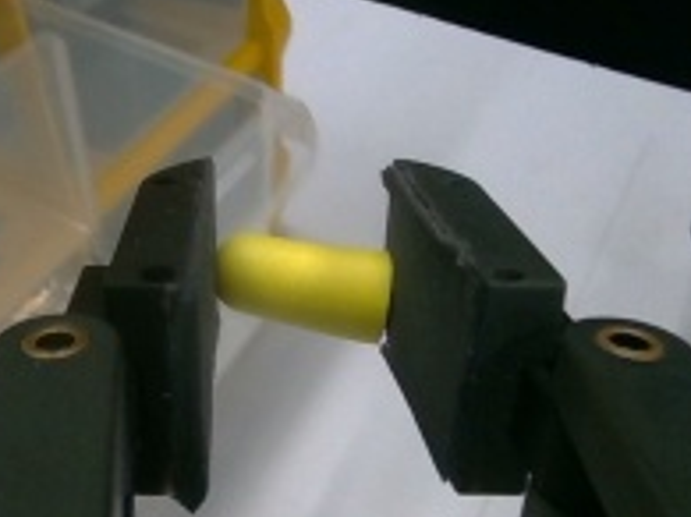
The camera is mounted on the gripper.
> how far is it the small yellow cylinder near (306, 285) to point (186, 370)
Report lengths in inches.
Straight line: 0.8 in.
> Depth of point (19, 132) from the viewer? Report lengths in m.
0.198 m from the camera.
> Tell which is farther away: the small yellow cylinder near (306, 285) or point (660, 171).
That would be point (660, 171).
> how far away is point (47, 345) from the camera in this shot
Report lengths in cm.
That's 7.6 cm.
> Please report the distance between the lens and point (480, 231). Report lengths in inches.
Point (480, 231) sits about 3.6 in away.
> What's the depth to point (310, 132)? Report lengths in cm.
Estimated at 17.2 cm.
